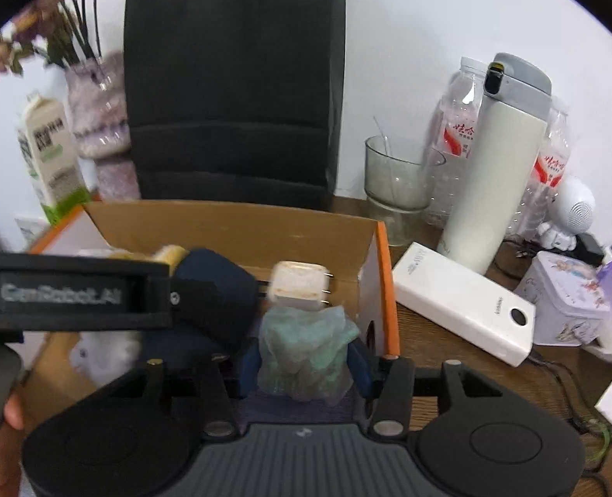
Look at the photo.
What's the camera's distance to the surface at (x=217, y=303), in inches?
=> 7 in.
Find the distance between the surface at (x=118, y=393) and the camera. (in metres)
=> About 0.06 m from the camera.
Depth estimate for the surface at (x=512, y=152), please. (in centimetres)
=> The surface at (x=512, y=152) sits about 18 cm away.
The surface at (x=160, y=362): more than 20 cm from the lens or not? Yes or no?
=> no
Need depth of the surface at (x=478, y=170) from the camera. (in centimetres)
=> The surface at (x=478, y=170) sits about 22 cm away.
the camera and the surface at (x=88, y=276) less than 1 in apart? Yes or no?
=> no
